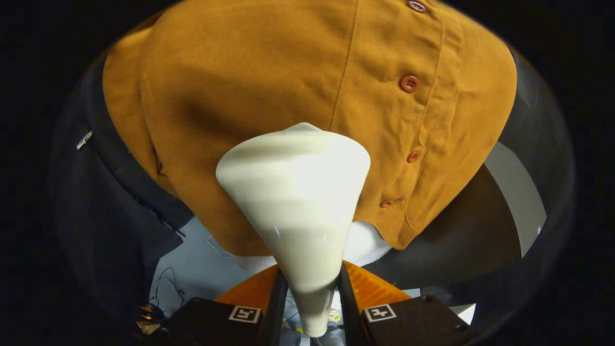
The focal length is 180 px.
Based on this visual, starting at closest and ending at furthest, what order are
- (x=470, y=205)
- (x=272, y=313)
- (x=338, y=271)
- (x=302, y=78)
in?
(x=272, y=313) → (x=302, y=78) → (x=338, y=271) → (x=470, y=205)

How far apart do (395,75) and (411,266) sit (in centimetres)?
31.6

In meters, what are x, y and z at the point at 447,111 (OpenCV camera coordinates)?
(0.109, -0.059, 0.104)

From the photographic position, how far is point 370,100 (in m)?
0.099

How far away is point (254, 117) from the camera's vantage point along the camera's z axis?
0.321ft

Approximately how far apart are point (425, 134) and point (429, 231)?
0.190 metres

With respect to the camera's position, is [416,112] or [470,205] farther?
[470,205]

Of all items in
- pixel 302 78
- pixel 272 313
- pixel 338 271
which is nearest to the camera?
pixel 272 313

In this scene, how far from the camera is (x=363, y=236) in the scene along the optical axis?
8.52 inches

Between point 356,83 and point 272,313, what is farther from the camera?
point 356,83

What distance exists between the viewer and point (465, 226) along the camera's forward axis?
0.170 m

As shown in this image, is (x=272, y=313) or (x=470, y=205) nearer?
(x=272, y=313)

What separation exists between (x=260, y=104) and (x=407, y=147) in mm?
109

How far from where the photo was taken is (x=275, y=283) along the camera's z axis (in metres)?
0.092

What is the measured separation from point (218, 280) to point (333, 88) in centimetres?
123.1

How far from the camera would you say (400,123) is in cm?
10.9

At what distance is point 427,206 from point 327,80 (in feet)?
0.616

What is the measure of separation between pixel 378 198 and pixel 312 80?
123 mm

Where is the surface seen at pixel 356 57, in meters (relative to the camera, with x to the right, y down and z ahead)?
(0.025, -0.074, 0.078)

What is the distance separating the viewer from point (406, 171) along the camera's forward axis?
139mm

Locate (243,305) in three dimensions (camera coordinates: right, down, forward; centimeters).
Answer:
(-3.5, 7.7, 6.6)

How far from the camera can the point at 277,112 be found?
0.098 meters

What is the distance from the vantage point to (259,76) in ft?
0.271
